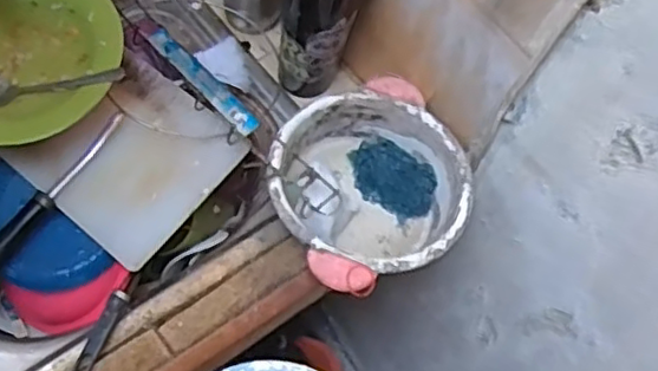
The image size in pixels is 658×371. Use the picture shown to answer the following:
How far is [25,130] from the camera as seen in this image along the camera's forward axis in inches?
27.47

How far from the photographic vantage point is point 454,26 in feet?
2.421

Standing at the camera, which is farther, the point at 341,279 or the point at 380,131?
the point at 380,131

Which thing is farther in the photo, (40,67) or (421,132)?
(421,132)

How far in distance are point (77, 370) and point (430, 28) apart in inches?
19.63

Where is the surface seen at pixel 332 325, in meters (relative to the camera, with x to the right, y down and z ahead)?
(-0.001, 0.280, 1.495)

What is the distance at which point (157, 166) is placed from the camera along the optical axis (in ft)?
2.511

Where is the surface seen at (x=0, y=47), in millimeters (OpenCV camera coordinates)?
(-357, -151, 736)

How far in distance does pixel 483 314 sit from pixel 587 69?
0.430 metres

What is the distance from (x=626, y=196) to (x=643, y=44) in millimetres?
149

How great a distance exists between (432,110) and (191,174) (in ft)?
0.886

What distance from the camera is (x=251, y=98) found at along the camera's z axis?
83.4 cm

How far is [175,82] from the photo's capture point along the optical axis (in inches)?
31.85

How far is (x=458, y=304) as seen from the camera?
1008 mm

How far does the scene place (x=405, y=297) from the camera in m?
1.189

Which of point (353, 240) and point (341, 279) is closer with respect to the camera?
point (341, 279)

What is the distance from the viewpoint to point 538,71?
68.5 cm

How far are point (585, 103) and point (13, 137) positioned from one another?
526 millimetres

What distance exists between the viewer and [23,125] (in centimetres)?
69.8

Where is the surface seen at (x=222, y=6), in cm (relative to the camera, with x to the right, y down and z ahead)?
(-14.0, -23.4, 93.6)

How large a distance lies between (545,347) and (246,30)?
0.516 meters
